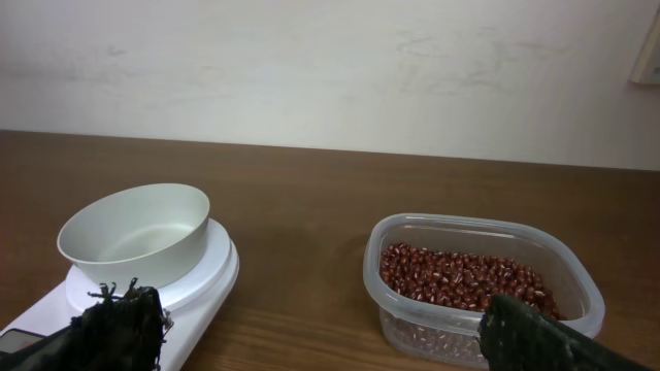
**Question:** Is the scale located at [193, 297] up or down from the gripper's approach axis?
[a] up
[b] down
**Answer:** b

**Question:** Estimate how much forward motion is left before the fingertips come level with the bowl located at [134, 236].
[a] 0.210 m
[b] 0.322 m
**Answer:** a

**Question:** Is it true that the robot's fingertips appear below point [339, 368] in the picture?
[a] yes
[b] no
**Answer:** b

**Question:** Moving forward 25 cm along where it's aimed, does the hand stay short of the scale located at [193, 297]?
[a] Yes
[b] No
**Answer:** b

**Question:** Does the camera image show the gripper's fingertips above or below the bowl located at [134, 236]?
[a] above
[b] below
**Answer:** b

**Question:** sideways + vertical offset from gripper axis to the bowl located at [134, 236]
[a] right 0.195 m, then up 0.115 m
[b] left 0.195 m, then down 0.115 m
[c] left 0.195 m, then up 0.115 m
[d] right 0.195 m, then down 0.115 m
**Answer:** b

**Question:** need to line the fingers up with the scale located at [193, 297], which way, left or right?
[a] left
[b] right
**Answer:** a

